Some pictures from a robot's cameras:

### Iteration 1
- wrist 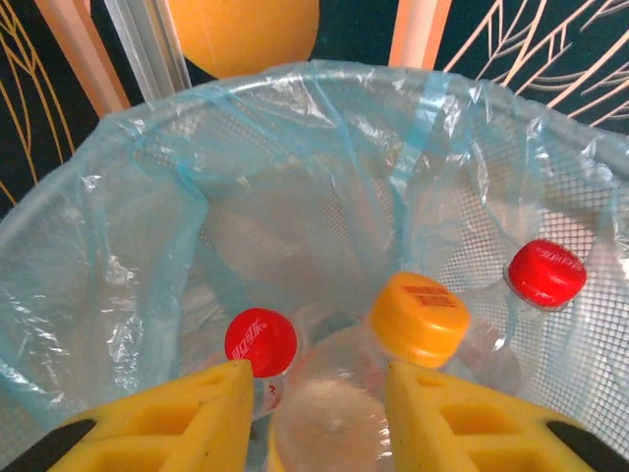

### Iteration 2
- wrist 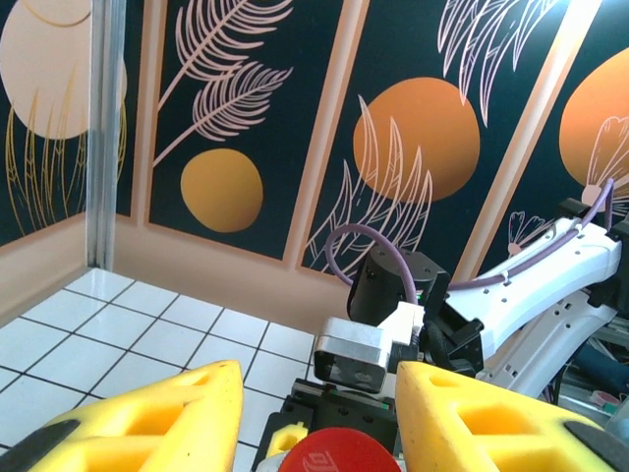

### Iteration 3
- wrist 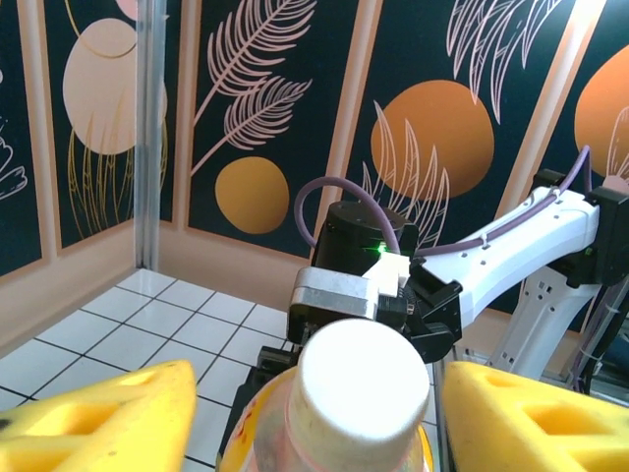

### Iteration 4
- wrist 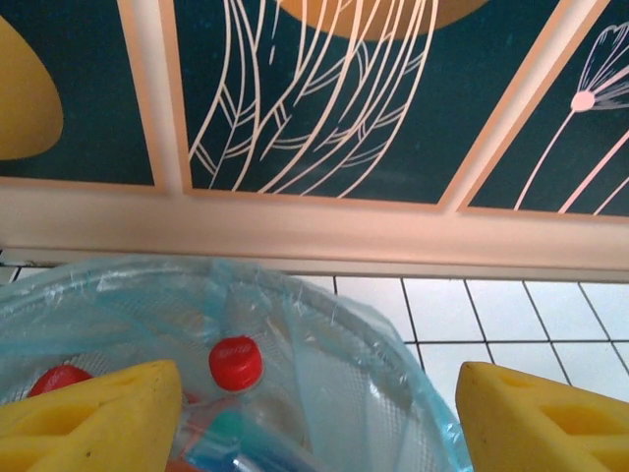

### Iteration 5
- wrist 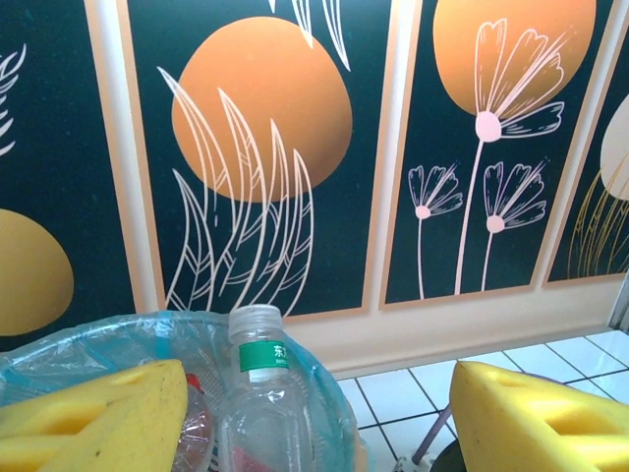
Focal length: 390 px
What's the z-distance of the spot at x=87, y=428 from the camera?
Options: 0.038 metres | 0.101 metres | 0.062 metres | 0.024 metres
0.062 metres
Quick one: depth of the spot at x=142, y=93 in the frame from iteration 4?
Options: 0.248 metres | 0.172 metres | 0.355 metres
0.355 metres
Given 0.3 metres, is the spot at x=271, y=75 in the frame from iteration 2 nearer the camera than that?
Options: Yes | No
No
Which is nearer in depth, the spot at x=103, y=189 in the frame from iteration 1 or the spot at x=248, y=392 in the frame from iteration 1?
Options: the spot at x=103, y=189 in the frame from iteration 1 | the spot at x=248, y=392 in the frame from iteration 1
the spot at x=248, y=392 in the frame from iteration 1
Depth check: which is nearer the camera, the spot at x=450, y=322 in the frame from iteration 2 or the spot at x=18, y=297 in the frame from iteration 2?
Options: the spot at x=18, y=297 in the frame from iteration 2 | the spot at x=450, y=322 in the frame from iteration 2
the spot at x=450, y=322 in the frame from iteration 2
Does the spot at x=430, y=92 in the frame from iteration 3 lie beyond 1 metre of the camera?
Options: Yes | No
No
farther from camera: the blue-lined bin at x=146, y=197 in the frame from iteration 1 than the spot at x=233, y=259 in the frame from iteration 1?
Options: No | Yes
No
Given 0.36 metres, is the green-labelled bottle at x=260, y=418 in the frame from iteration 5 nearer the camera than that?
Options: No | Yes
Yes
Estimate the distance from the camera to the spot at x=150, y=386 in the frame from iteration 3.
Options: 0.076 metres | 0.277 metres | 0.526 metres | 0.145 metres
0.076 metres
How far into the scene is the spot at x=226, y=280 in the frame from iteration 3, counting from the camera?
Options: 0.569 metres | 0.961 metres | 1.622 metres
0.961 metres
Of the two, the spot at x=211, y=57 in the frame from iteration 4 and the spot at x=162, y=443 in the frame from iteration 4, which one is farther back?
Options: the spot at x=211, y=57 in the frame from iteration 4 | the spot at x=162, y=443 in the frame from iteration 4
the spot at x=211, y=57 in the frame from iteration 4
